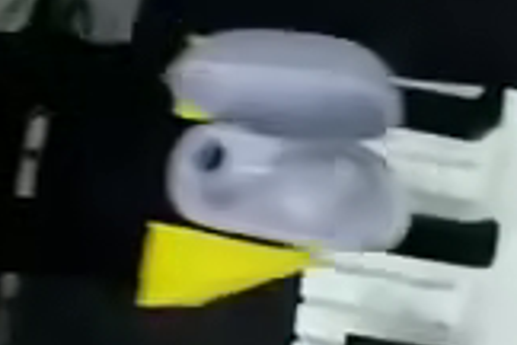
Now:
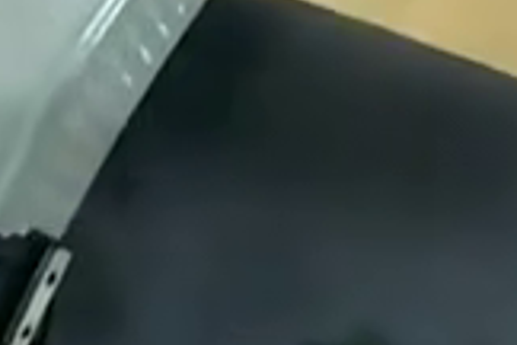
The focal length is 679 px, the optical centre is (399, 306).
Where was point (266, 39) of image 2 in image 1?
out of view
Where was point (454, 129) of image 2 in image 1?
out of view
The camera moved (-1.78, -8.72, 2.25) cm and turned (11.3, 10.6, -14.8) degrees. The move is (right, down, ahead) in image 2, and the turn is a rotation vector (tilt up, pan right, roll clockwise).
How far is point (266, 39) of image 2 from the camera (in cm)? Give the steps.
Match in image 1: out of view, so can't triangulate
Depth by eye ≈ 38.5 cm
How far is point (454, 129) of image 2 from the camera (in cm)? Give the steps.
Match in image 1: out of view, so can't triangulate
Depth by eye ≈ 35.8 cm
